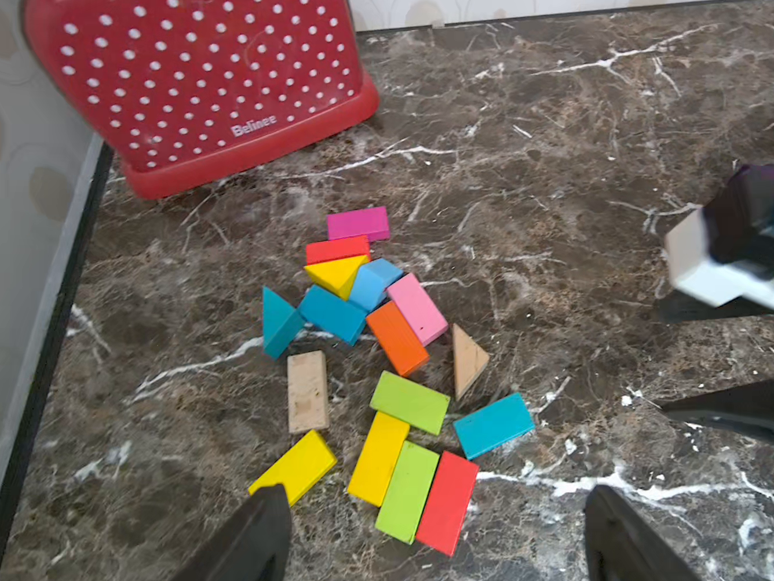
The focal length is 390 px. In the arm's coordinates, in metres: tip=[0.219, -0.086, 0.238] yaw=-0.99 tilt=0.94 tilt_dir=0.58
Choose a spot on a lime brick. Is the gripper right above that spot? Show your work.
Lime brick: pixel (406, 491)
Where the gripper would land: (431, 499)
Error right in the picture ≈ -0.018 m
Error up in the picture ≈ 0.005 m
Picture right, in the arm's axes = (cos(yaw), sin(yaw)) = (cos(-0.99), sin(-0.99)) = (0.549, -0.836)
Picture up, in the arm's axes = (-sin(yaw), cos(yaw)) = (0.836, 0.549)
Move = error right × picture right + error up × picture up = -0.018 × (0.549, -0.836) + 0.005 × (0.836, 0.549) = (-0.006, 0.018) m
New position = tip + move = (0.219, -0.086) + (-0.006, 0.018) = (0.213, -0.068) m
Distance to move = √((-0.006)² + 0.018²) = 0.019 m
Lined up (within 0.02 m)? 0.019 < 0.02, so yes
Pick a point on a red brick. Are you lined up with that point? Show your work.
Red brick: pixel (447, 501)
Where the gripper would land: (431, 499)
Error right in the picture ≈ 0.012 m
Error up in the picture ≈ -0.001 m
Picture right, in the arm's axes = (cos(yaw), sin(yaw)) = (cos(-0.99), sin(-0.99)) = (0.549, -0.836)
Picture up, in the arm's axes = (-sin(yaw), cos(yaw)) = (0.836, 0.549)
Move = error right × picture right + error up × picture up = 0.012 × (0.549, -0.836) + (-0.001) × (0.836, 0.549) = (0.006, -0.011) m
New position = tip + move = (0.219, -0.086) + (0.006, -0.011) = (0.225, -0.097) m
Distance to move = √(0.006² + (-0.011)²) = 0.013 m
Lined up (within 0.02 m)? 0.013 < 0.02, so yes
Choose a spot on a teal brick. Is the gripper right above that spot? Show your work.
Teal brick: pixel (492, 425)
Where the gripper would land: (431, 499)
Error right in the picture ≈ 0.049 m
Error up in the picture ≈ 0.049 m
Picture right, in the arm's axes = (cos(yaw), sin(yaw)) = (cos(-0.99), sin(-0.99)) = (0.549, -0.836)
Picture up, in the arm's axes = (-sin(yaw), cos(yaw)) = (0.836, 0.549)
Move = error right × picture right + error up × picture up = 0.049 × (0.549, -0.836) + 0.049 × (0.836, 0.549) = (0.068, -0.014) m
New position = tip + move = (0.219, -0.086) + (0.068, -0.014) = (0.287, -0.100) m
Distance to move = √(0.068² + (-0.014)²) = 0.069 m
Lined up (within 0.02 m)? 0.069 ≥ 0.02, so no
